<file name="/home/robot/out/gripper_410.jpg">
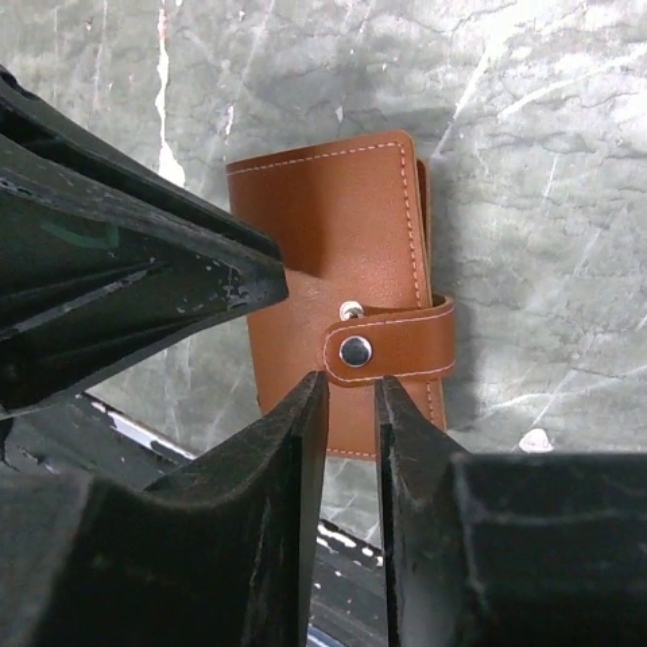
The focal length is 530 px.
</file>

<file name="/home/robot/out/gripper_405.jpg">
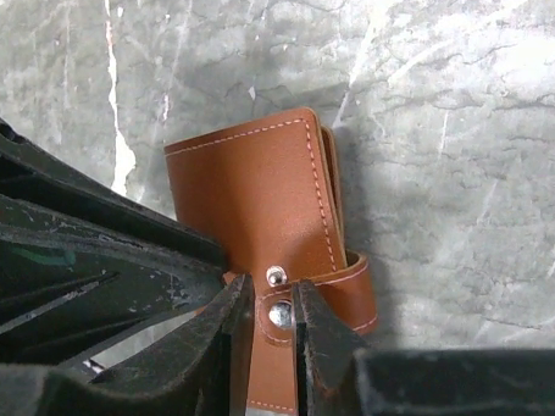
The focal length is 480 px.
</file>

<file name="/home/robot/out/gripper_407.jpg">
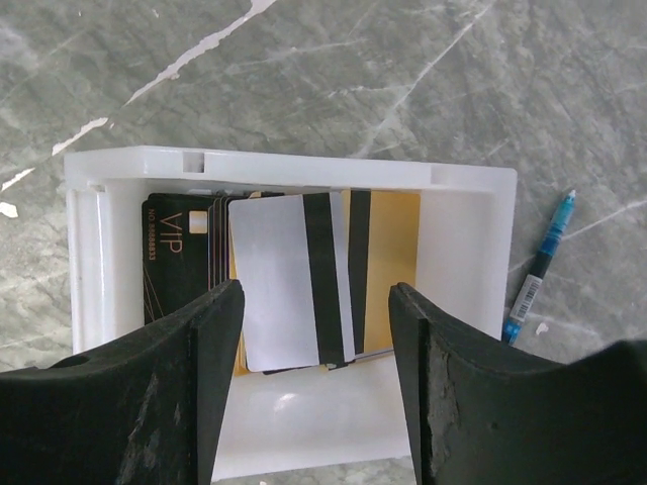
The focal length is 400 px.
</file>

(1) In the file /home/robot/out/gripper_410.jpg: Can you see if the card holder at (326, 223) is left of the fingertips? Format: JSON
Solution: {"value": true}
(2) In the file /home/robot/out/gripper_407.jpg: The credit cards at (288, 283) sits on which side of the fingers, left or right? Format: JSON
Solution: {"value": "left"}
